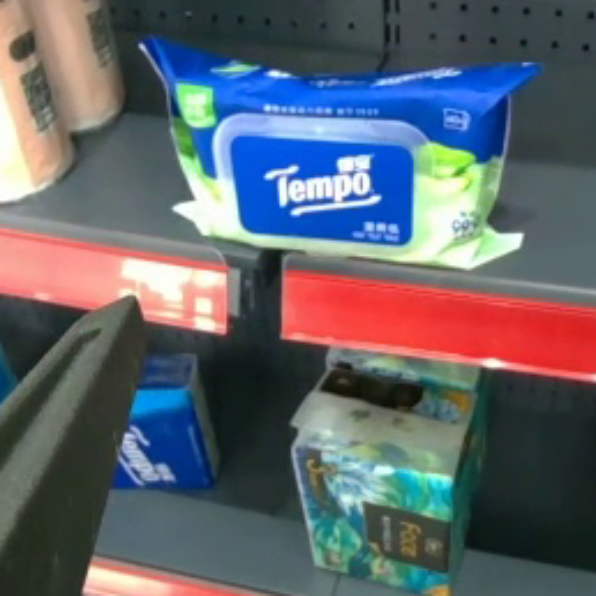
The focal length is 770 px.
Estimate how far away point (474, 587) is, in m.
0.719
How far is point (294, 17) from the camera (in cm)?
64.2
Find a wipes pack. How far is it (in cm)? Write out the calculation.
Location: (343, 165)
Edge pixels: (177, 143), (501, 166)
Apparent size = sqrt((501 - 177)^2 + (166 - 143)^2) = 325 px
Actual size ≈ 17.1 cm
Distance = focal length * actual size / apparent size = 770 * 17.1 / 325 = 40.5 cm
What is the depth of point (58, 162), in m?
0.483
